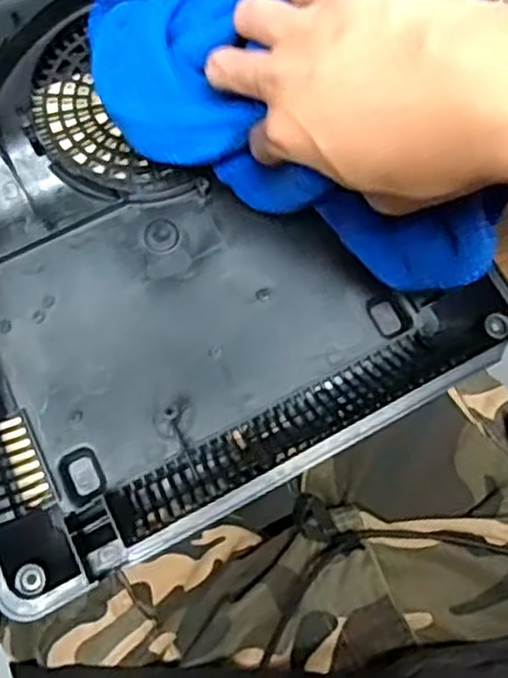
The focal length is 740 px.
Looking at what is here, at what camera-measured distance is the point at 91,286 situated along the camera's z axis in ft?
1.30

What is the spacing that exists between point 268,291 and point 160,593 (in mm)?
267

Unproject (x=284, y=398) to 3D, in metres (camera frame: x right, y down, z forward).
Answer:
(0.015, 0.029, 0.389)

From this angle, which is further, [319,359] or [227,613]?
[227,613]

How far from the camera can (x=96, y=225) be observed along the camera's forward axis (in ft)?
1.33

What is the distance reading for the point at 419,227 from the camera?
34.4cm

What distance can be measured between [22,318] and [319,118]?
204 mm

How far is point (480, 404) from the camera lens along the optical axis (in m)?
0.61

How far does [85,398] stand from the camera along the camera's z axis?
0.38 m

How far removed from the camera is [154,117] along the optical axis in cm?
35.7

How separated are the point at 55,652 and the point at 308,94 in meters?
0.45

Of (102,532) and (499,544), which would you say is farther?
(499,544)

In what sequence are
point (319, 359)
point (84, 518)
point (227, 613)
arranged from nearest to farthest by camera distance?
point (84, 518), point (319, 359), point (227, 613)

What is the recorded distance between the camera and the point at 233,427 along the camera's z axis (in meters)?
0.38

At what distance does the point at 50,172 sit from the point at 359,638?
1.255 ft

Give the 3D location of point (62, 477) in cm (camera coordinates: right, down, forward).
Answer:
(-9.6, 6.7, 37.9)

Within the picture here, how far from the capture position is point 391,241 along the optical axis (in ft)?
1.16

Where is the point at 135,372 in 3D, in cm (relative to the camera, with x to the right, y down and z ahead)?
(-6.2, 1.6, 38.6)

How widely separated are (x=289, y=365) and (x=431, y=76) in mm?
191

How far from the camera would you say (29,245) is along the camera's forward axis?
0.40 metres

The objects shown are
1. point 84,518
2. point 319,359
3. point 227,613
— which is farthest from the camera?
point 227,613

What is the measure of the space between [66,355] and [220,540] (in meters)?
0.25

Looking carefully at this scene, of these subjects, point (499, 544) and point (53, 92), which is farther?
point (499, 544)
